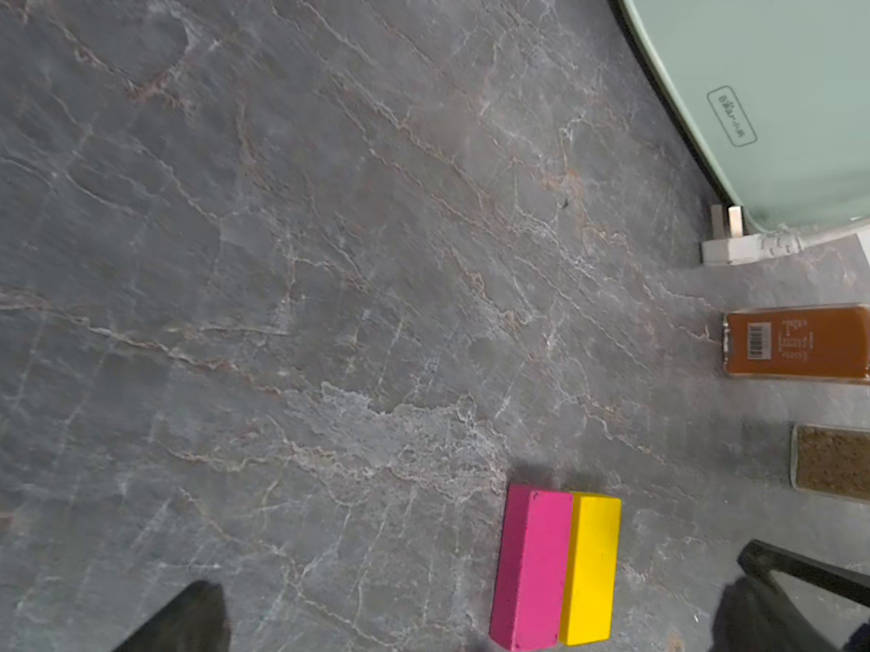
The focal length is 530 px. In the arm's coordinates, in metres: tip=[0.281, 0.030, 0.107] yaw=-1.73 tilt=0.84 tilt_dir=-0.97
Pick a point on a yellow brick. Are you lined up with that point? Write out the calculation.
Yellow brick: at (595, 509)
Spot straight below the gripper: (277, 487)
Error right in the image ≈ 0.144 m
Error up in the image ≈ -0.030 m
Image right, in the arm's axes = (cos(yaw), sin(yaw)) = (cos(-1.73), sin(-1.73)) = (-0.159, -0.987)
Image up, in the arm's axes = (-sin(yaw), cos(yaw)) = (0.987, -0.159)
Move = error right × image right + error up × image up = 0.144 × (-0.159, -0.987) + (-0.030) × (0.987, -0.159) = (-0.053, -0.137) m
New position = tip + move = (0.281, 0.030) + (-0.053, -0.137) = (0.228, -0.107) m
Distance to move = √((-0.053)² + (-0.137)²) = 0.147 m
Lined up (within 0.02 m)? 0.147 ≥ 0.02, so no
